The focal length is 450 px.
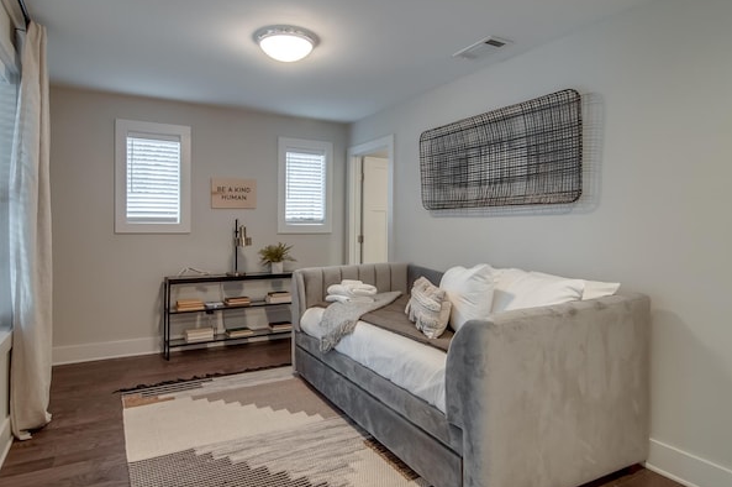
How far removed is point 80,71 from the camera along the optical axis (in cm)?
334

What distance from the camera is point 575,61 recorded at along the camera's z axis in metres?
2.64

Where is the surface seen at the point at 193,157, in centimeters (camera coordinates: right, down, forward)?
(-167, -83, 427)

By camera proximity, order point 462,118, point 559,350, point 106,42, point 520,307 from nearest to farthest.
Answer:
point 559,350, point 520,307, point 106,42, point 462,118

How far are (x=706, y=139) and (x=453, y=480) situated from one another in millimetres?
1887

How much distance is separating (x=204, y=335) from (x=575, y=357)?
3256mm

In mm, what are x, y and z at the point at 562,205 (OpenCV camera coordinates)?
(1174, -225, 2701)

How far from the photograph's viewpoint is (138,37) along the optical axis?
2.74 meters

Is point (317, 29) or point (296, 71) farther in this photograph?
point (296, 71)

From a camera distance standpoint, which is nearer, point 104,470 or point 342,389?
point 104,470

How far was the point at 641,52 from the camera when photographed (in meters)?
2.33

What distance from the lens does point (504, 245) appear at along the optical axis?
3102mm

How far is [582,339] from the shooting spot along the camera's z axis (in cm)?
195

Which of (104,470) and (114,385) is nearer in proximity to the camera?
(104,470)

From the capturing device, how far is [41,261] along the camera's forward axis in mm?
2581

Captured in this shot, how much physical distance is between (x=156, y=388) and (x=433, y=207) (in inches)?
100.0

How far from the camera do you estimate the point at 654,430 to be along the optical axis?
226 cm

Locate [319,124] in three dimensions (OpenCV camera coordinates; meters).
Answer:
(-0.52, -1.31, 4.91)

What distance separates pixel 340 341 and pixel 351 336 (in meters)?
0.12

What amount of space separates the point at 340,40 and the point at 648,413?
2.67m

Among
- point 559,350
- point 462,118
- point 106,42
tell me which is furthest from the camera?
point 462,118

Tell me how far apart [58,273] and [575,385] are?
402 cm

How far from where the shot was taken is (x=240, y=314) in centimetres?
449
